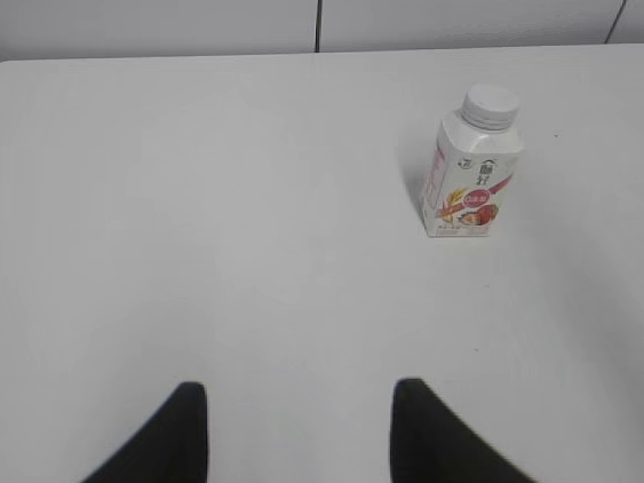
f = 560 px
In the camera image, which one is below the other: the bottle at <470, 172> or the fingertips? The fingertips.
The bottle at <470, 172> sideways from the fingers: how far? Right: 5.2 in.
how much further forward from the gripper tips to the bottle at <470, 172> Roughly 12.7 in.
